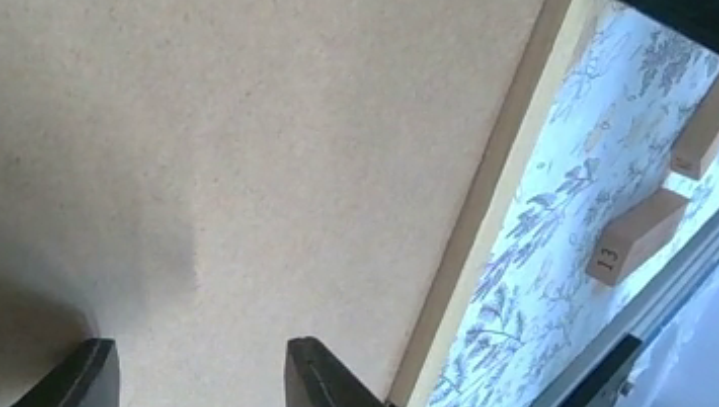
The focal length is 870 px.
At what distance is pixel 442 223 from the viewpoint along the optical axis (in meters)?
0.235

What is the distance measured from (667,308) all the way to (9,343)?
1.881ft

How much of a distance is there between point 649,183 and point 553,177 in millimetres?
139

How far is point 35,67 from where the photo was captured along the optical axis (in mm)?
108

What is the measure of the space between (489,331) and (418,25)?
7.51 inches

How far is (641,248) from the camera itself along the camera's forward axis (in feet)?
1.406

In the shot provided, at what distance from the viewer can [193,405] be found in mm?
176

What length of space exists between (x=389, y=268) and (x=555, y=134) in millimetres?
105

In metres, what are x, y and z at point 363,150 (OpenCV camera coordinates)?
(0.000, -0.011, 0.185)

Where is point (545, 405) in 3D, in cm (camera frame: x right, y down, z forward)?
(9.7, 10.8, 48.1)

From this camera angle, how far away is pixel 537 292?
376 millimetres

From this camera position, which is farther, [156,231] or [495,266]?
[495,266]

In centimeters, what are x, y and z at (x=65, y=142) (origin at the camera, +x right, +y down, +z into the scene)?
(-4.1, -0.9, 11.8)

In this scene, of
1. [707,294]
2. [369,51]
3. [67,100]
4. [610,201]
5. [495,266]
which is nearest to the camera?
[67,100]

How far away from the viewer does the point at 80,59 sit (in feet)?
0.373

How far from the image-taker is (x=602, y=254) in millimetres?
418

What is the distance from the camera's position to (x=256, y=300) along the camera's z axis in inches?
7.00

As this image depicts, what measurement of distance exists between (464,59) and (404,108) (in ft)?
0.076

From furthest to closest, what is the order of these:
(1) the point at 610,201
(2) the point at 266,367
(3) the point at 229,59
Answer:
(1) the point at 610,201
(2) the point at 266,367
(3) the point at 229,59

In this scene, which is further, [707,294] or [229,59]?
[707,294]

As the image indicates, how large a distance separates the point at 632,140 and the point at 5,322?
310 millimetres

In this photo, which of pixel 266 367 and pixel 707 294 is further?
pixel 707 294

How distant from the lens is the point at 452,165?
22.4cm
